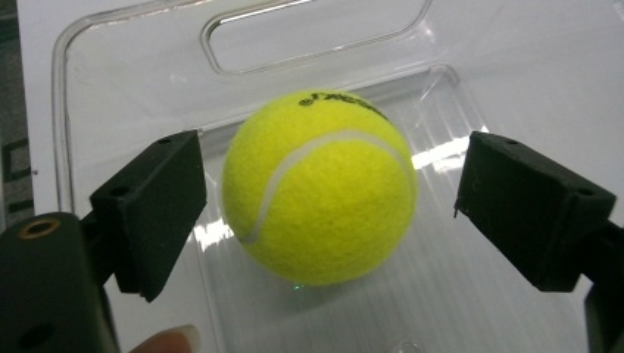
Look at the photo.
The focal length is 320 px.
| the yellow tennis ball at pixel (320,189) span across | 6 cm |
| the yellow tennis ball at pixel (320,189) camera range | 8 cm |
